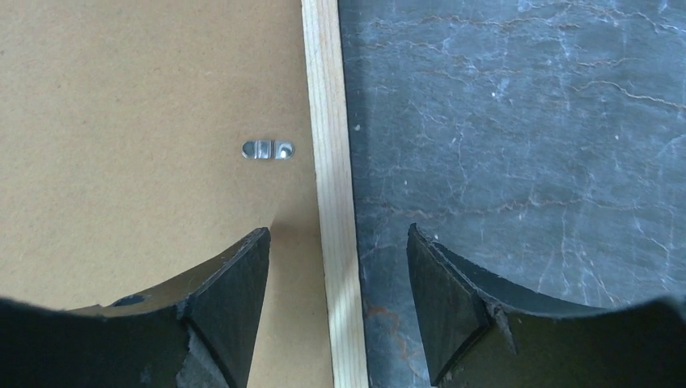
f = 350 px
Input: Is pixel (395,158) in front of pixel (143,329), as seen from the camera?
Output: no
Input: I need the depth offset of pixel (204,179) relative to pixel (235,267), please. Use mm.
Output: about 59mm
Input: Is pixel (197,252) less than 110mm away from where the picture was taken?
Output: no
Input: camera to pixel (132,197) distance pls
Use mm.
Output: about 160mm
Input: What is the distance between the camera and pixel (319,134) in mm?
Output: about 153mm
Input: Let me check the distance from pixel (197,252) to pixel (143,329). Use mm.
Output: about 111mm
